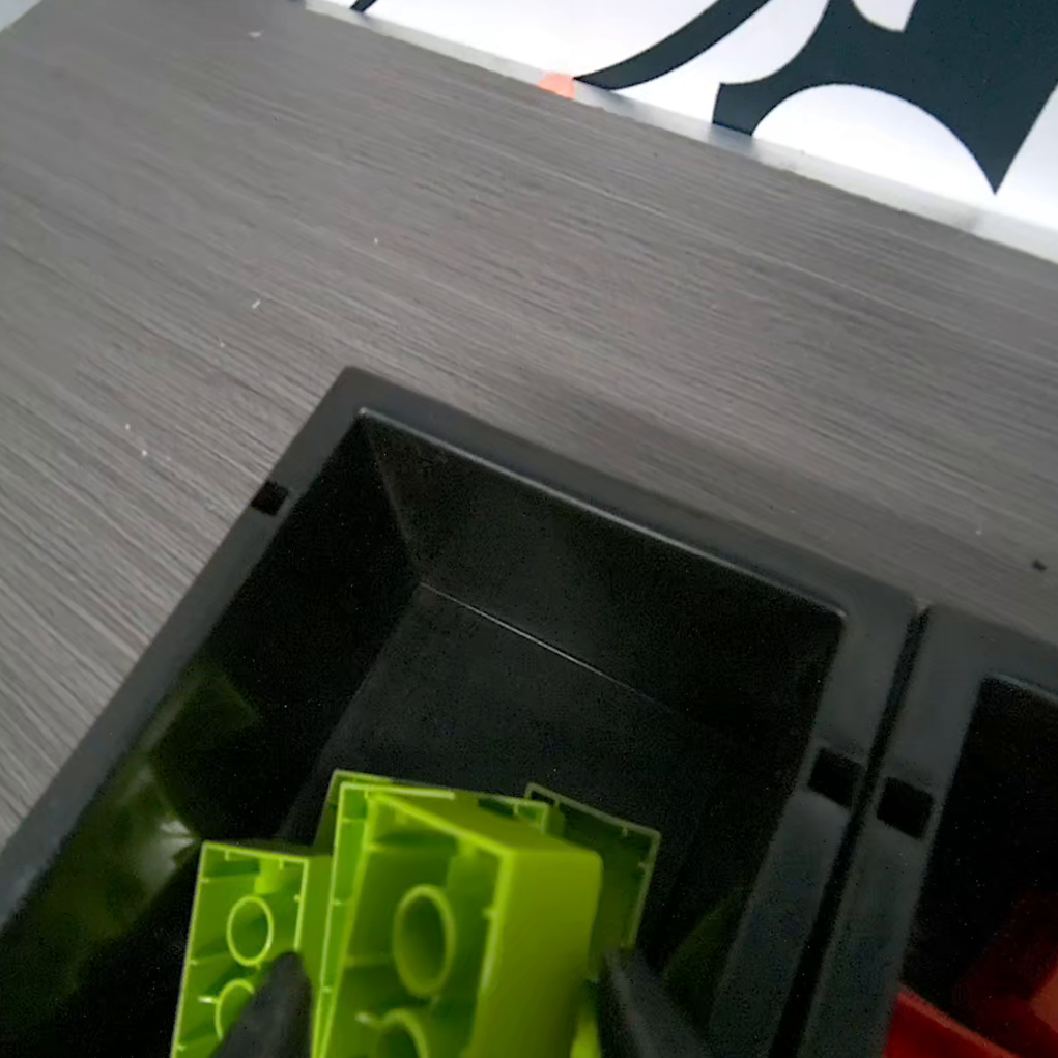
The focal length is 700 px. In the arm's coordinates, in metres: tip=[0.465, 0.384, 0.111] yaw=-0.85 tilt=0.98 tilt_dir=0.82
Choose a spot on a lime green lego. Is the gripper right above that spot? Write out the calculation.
Lime green lego: pixel (265, 884)
Spot straight below the gripper: (509, 987)
Error right in the picture: about -0.044 m
Error up in the picture: about 0.017 m
Picture right, in the arm's axes = (cos(yaw), sin(yaw)) = (cos(-0.85), sin(-0.85)) = (0.660, -0.751)
Picture up, in the arm's axes = (-sin(yaw), cos(yaw)) = (0.751, 0.660)
Move = error right * picture right + error up * picture up = -0.044 * (0.660, -0.751) + 0.017 * (0.751, 0.660) = (-0.016, 0.044) m
Goal = tip + move = (0.465, 0.384) + (-0.016, 0.044) = (0.449, 0.428) m
Length of the move = sqrt((-0.016)^2 + 0.044^2) = 0.047 m
Lined up (within 0.02 m)? 0.047 >= 0.02, so no
